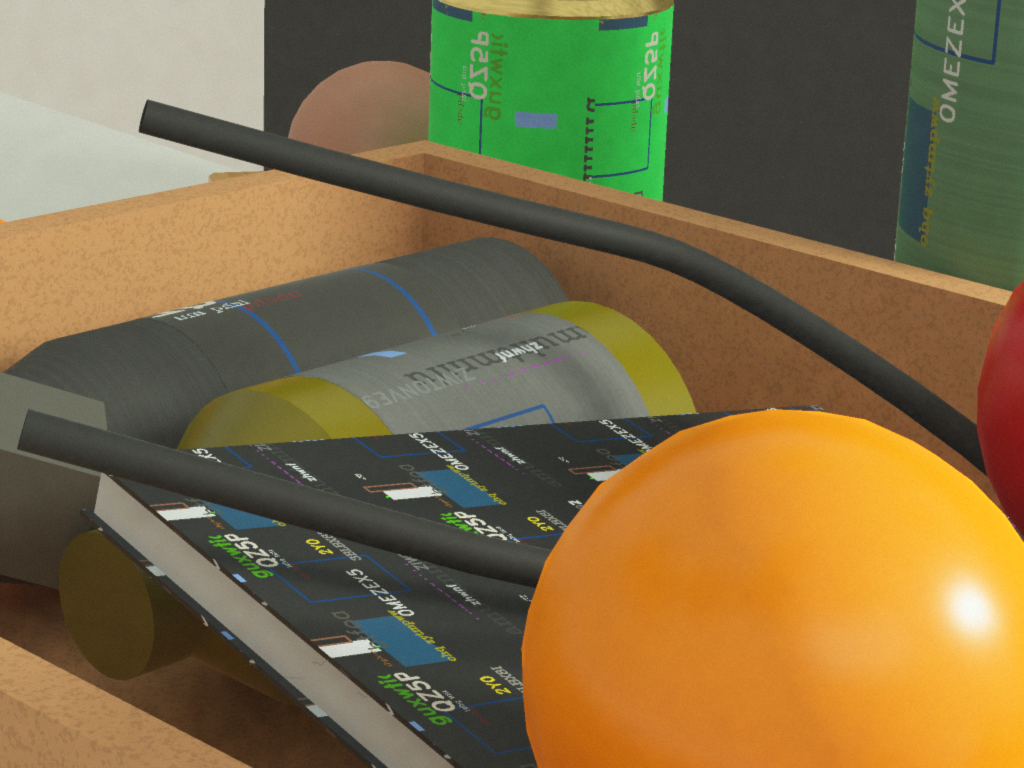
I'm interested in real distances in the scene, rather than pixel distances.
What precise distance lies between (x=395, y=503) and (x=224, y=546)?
4.5 centimetres

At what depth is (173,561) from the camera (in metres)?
0.439

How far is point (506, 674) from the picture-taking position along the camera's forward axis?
40.9 centimetres

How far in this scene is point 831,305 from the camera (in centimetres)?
61.5

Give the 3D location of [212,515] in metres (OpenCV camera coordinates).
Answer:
(-0.053, 0.023, 0.442)

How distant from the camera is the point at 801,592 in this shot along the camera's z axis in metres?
0.320

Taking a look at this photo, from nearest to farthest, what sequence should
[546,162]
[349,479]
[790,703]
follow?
[790,703] → [349,479] → [546,162]

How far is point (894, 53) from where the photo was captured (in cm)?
292.2

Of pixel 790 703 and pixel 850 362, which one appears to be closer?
pixel 790 703

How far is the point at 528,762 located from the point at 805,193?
2664mm

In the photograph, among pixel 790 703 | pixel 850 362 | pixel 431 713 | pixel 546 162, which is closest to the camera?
pixel 790 703

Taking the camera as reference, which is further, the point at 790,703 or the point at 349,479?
the point at 349,479

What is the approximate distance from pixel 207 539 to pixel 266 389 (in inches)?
3.49

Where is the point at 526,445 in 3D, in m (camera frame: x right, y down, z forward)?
(0.003, 0.012, 0.510)

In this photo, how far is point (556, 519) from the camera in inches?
18.77

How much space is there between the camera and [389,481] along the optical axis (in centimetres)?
47.6

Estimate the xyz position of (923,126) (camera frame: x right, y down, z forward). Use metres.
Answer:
(0.099, -0.062, 0.607)

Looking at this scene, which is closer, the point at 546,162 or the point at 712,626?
the point at 712,626

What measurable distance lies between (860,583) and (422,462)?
179 millimetres

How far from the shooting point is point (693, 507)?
331 mm

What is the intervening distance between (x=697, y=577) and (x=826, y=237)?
272.1 centimetres

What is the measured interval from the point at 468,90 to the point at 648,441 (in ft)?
0.821

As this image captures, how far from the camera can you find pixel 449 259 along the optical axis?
2.114 ft
